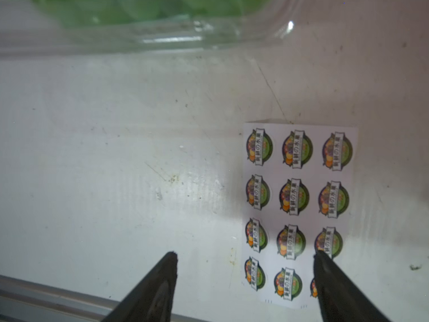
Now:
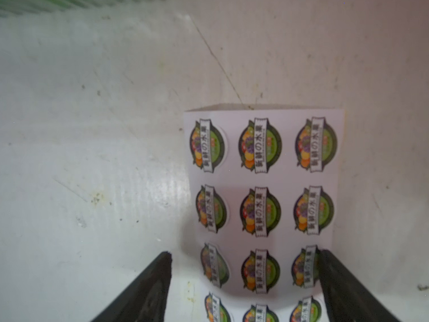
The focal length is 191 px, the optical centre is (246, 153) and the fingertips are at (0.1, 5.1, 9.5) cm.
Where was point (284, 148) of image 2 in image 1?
[314, 152]
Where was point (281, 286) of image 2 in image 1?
[306, 255]
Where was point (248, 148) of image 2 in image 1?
[289, 150]
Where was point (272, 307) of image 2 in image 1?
[297, 271]
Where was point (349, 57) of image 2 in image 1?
[363, 92]
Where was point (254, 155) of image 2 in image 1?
[292, 156]
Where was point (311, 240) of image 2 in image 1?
[331, 222]
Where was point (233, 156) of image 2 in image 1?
[278, 155]
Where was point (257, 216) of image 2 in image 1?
[291, 199]
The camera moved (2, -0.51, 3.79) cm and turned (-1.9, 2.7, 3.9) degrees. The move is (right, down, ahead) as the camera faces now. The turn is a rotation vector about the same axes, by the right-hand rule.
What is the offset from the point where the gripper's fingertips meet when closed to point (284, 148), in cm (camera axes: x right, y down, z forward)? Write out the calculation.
In image 1: (314, 152)
Lens distortion: small
Corrected for the turn = (314, 152) rotated by (1.9, -2.7, -3.9) degrees = (304, 141)
Shift in x = 304 − 284 = 20 px
Pixels from centre = 304 − 246 = 58 px
Depth = (focal length × move right − pixels from centre × move ahead) / shift = (191 × 2 − 58 × 3.79) / 20 = (382 − 219.82) / 20 = 162.18 / 20 = 8.1 cm
Right of the camera = (x − centre x) × depth / focal length = (284 − 246) × 8.1 / 191 = 1.6 cm
Down from the camera = (y − centre y) × depth / focal length = (148 − 153) × 8.1 / 191 = -0.2 cm
From the fingertips = (right, down, depth) − fingertips = (1.6, -0.2, 8.1) − (0.1, 5.1, 9.5) = (1.5, -5.3, -1.4) cm
Between the fingers? no
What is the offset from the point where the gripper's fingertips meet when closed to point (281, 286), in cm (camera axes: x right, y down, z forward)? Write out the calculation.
In image 1: (306, 255)
Lens distortion: small
Corrected for the turn = (306, 255) rotated by (1.9, -2.7, -3.9) degrees = (302, 242)
Shift in y = 242 − 286 = -44 px
Pixels from centre = 242 − 153 = 89 px
Depth = (focal length × move down − pixels from centre × move ahead) / shift = (191 × (-0.51) − 89 × 3.79) / (-44) = (-97.41 − 337.31) / (-44) = -434.72 / (-44) = 9.9 cm
Right of the camera ≈ 1.8 cm
Down from the camera ≈ 6.4 cm
From the fingertips = (right, down, depth) − fingertips = (1.8, 6.4, 9.9) − (0.1, 5.1, 9.5) = (1.7, 1.3, 0.4) cm
Between the fingers? maybe
